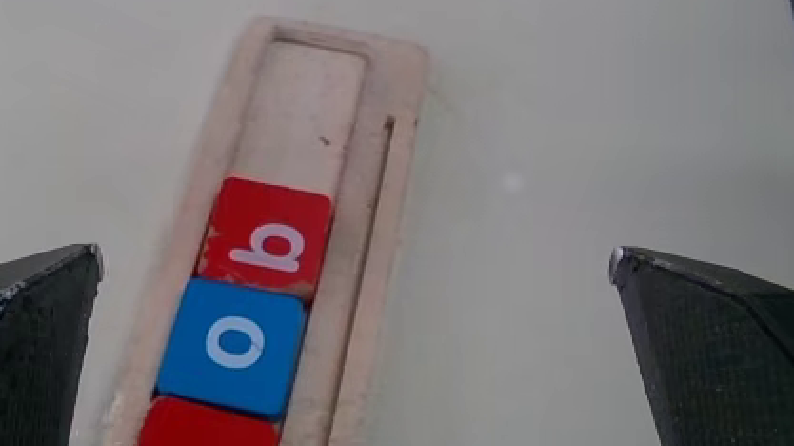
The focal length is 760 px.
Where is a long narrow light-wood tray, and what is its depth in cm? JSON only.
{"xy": [317, 105], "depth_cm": 22.7}
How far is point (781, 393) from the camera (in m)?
0.069
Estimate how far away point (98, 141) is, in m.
0.219
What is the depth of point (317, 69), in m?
0.234
